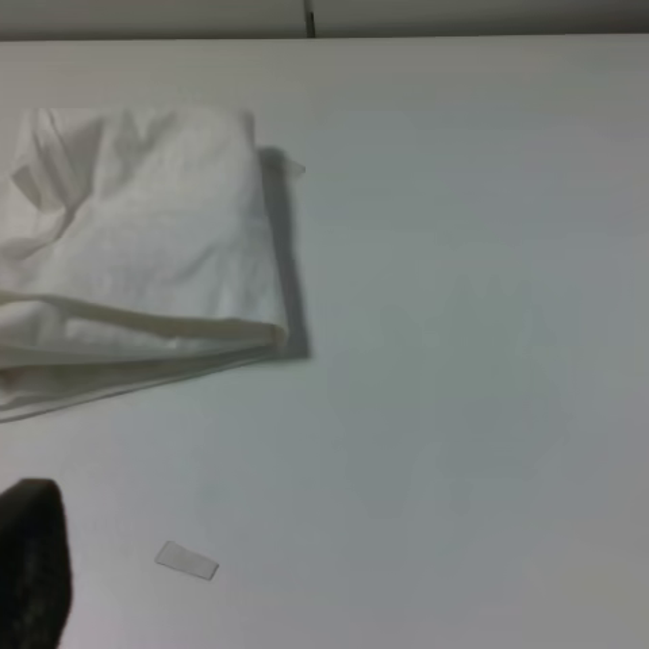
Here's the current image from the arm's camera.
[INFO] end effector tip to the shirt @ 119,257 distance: 372 mm
